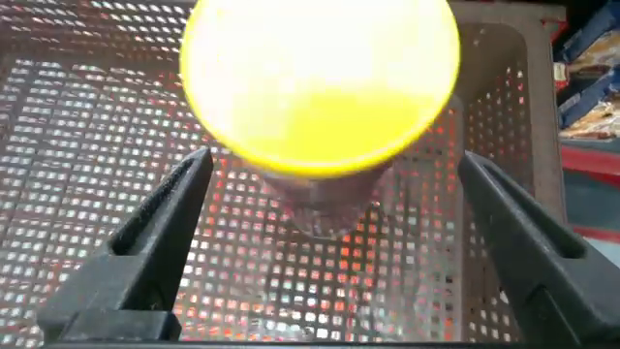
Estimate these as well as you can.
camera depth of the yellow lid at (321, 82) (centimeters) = 7.6
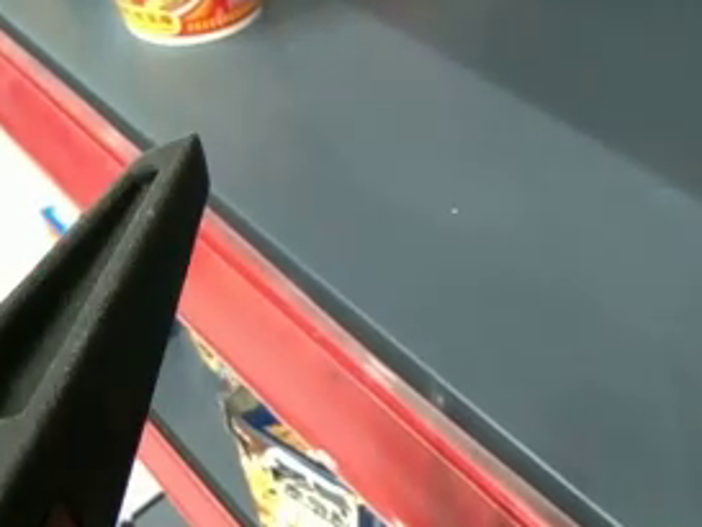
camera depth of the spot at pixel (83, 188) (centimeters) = 39.8
